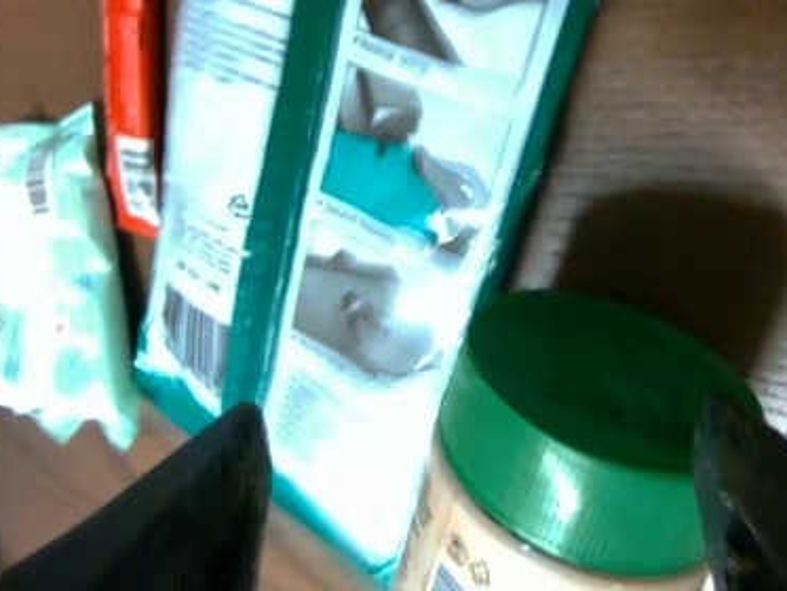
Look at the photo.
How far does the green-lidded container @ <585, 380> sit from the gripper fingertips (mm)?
The gap is 51 mm.
